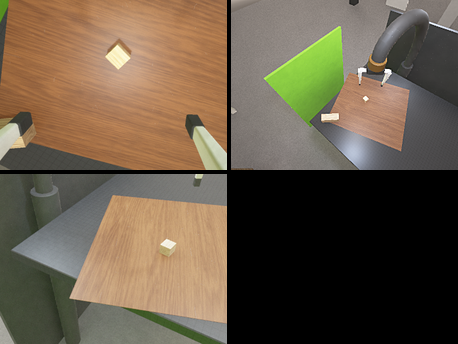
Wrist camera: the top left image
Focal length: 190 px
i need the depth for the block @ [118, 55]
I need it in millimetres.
291 mm.
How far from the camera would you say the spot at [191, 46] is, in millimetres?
297 mm.
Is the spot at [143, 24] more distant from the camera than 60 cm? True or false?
False.
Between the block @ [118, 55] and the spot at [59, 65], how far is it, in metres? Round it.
0.11 m.
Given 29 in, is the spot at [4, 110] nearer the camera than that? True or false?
True.
